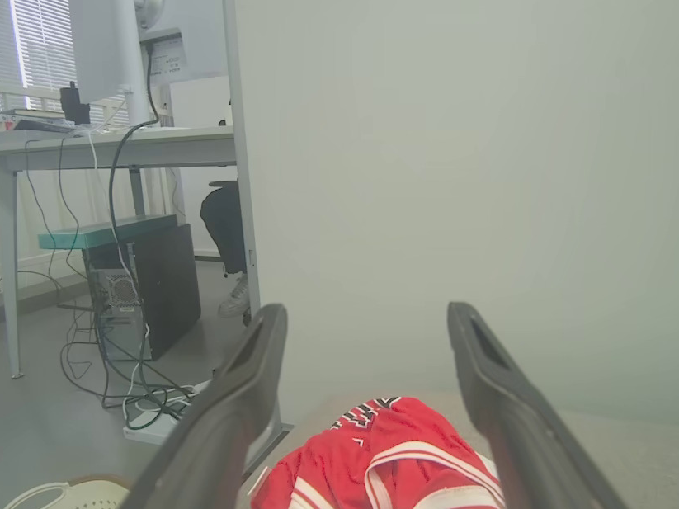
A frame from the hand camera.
Range to pixel (524, 413)? Reply in plain English.
Answer:
0.068 m or so.
distance from camera to pixel (370, 493)? Reply in plain English.
Answer:
Somewhere near 0.290 m.
At what distance from the camera does pixel (38, 260) appear? Reply in plain English.
Answer:
Roughly 2.126 m.
